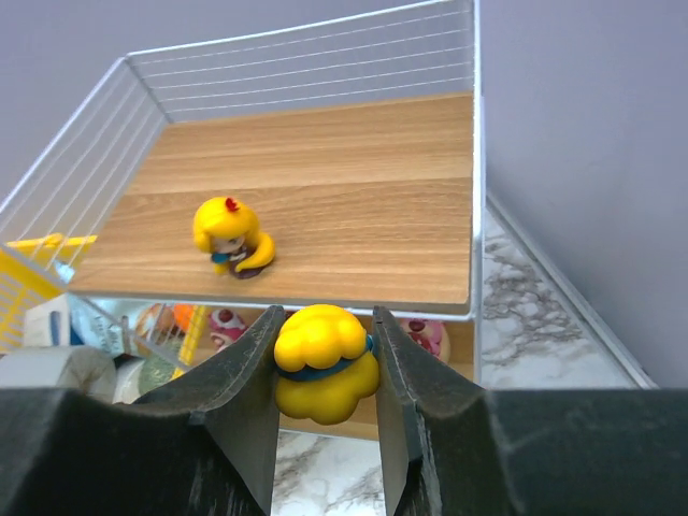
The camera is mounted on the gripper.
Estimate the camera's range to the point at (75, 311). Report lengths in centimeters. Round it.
Estimated at 62 centimeters.
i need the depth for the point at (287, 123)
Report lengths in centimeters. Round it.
I'd say 36 centimeters.
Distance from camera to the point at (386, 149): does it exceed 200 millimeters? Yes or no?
yes
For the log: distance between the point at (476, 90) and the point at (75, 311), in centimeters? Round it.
Roughly 64 centimeters in a straight line.
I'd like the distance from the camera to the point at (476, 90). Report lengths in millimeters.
Roughly 215 millimeters.
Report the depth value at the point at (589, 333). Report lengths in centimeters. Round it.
60 centimeters, roughly.
